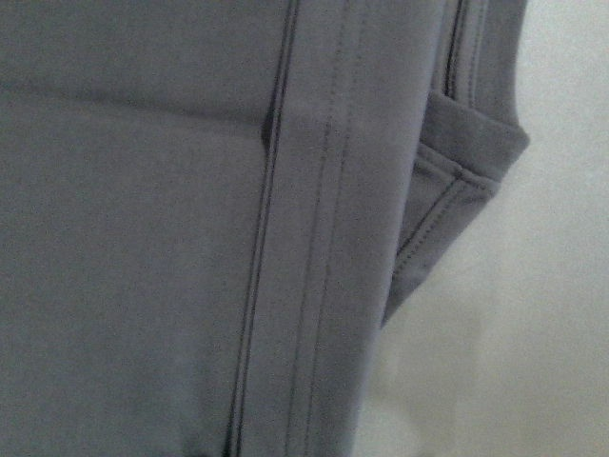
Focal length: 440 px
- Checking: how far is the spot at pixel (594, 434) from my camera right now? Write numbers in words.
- One hundred seventy millimetres.
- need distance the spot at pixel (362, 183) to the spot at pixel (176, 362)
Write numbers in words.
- Eighty millimetres.
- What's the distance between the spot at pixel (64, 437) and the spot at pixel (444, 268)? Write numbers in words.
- One hundred thirty-two millimetres.
